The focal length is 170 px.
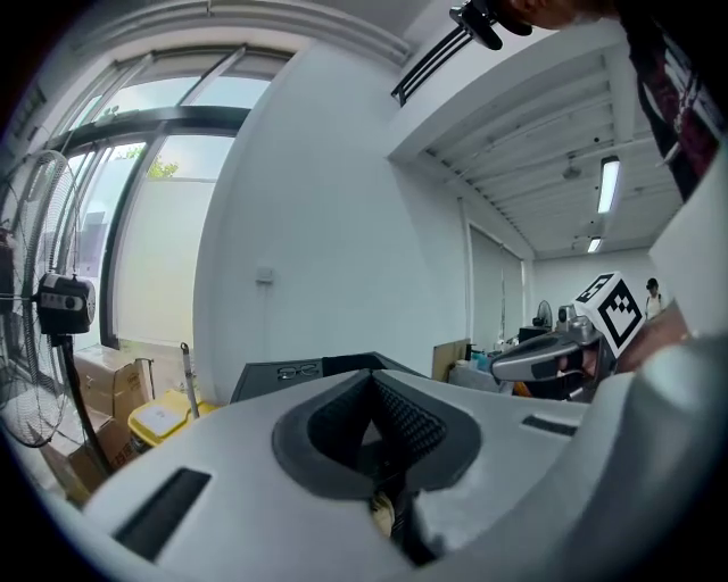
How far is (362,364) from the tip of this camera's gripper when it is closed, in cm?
61.1

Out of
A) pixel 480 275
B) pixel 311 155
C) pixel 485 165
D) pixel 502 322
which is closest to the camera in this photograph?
pixel 311 155

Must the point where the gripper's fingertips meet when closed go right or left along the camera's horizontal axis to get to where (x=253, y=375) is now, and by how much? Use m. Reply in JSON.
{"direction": "left", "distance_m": 0.383}

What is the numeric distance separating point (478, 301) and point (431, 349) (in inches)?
50.79

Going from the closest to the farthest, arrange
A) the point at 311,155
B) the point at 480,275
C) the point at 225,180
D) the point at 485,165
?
the point at 225,180 → the point at 311,155 → the point at 485,165 → the point at 480,275

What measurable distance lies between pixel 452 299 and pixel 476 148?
1619mm

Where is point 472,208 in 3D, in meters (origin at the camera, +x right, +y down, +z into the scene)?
(1.506, -1.131, 2.076)

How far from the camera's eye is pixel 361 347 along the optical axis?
109.1cm

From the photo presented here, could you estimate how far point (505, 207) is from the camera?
226.0 centimetres

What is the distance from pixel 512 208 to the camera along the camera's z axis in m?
2.239

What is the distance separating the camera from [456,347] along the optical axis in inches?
60.60

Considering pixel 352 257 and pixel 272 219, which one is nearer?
pixel 272 219

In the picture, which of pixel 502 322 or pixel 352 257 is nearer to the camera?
pixel 352 257

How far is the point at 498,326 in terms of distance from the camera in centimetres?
261.5

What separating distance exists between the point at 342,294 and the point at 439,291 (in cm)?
95.7

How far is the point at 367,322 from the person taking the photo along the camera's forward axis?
1127mm

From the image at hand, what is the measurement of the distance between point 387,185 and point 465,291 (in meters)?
1.392

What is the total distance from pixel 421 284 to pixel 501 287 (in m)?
2.421

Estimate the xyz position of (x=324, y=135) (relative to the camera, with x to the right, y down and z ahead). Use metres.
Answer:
(-0.309, -1.141, 1.013)

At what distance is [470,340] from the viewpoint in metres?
1.632

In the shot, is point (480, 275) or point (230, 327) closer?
point (230, 327)

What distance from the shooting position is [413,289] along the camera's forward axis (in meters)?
1.354

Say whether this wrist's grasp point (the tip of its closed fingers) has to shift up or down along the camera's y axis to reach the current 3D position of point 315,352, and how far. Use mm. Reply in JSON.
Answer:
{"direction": "down", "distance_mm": 323}

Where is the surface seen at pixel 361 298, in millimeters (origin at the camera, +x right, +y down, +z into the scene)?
(-32, 66, 1111)

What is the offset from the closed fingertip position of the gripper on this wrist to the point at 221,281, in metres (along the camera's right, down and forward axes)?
(-0.738, -0.088, 0.605)

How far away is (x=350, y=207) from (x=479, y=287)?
213.5cm

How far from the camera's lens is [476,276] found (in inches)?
85.43
